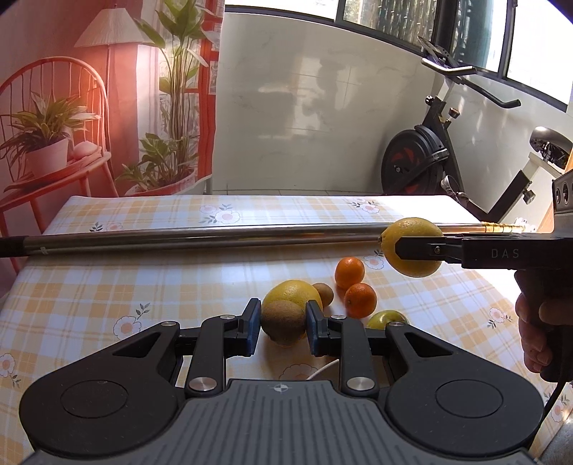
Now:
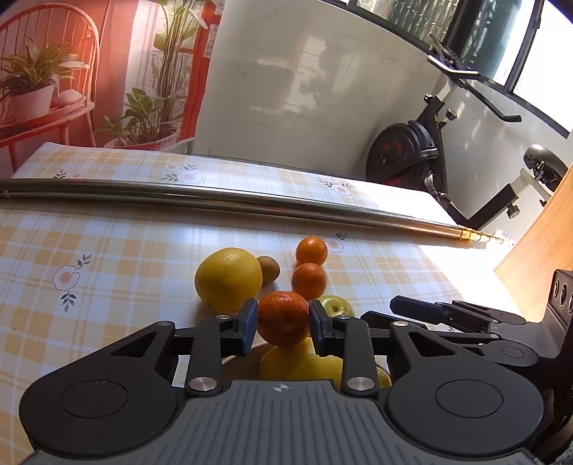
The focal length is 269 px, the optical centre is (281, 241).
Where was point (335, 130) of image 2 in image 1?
[346, 147]
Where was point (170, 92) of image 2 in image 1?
[182, 133]
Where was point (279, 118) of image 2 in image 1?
[291, 144]
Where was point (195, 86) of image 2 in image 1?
[206, 124]
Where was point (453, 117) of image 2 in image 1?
[456, 114]
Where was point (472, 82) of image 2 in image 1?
[467, 76]
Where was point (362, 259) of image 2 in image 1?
hidden
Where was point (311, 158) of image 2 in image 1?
[327, 178]
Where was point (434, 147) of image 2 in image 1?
[444, 147]
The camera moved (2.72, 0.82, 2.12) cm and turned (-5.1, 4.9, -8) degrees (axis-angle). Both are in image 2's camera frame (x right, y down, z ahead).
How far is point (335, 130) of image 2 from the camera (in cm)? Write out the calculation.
Same point in image 1: (346, 147)
Lens distortion: too large to triangulate
Depth by eye ≈ 143.8 cm
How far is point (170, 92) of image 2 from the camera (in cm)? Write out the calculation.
Same point in image 1: (182, 133)
Lens distortion: too large to triangulate
Depth by eye ≈ 82.8 cm
